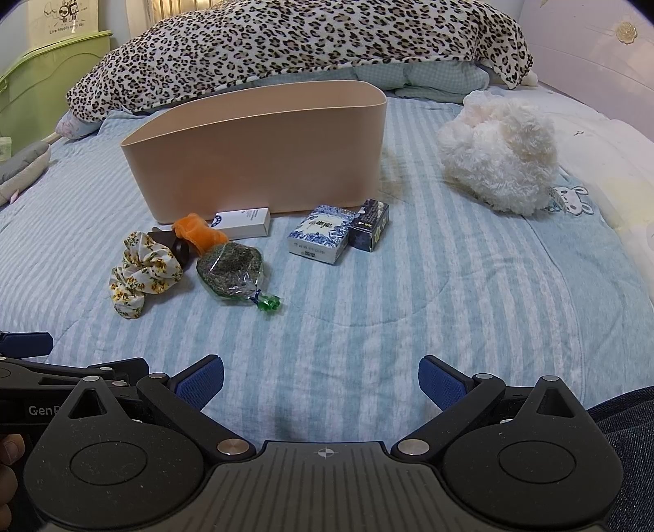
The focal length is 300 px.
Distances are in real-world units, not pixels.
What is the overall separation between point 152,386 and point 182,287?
0.648ft

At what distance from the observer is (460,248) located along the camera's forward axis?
0.900ft

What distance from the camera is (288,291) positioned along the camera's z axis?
0.822 ft

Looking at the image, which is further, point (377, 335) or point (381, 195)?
point (381, 195)

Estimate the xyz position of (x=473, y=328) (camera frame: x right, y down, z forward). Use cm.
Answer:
(11.7, 3.2, 21.9)

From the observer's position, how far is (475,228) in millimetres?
294

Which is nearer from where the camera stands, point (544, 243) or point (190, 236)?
point (190, 236)

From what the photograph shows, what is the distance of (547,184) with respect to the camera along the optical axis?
27.1 centimetres

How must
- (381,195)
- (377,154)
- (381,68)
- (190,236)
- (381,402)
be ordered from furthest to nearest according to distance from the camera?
1. (381,68)
2. (381,195)
3. (377,154)
4. (190,236)
5. (381,402)

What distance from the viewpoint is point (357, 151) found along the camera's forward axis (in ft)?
0.88

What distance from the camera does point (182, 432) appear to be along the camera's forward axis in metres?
0.06

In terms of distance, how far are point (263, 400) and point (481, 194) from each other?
12.69 inches

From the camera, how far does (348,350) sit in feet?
0.72

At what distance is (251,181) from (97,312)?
0.20 meters

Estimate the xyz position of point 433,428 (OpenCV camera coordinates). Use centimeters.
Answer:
(2.6, 3.3, 6.4)

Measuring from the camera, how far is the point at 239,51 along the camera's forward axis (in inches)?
24.66

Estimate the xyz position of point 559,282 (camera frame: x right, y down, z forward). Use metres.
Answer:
(0.233, -0.005, 0.238)

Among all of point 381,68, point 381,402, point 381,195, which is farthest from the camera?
point 381,68

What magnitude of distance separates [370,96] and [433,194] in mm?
150

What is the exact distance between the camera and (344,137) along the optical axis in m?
0.25

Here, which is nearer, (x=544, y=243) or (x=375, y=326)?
(x=375, y=326)

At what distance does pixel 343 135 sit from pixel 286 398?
22.4 cm

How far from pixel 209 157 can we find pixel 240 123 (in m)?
0.05
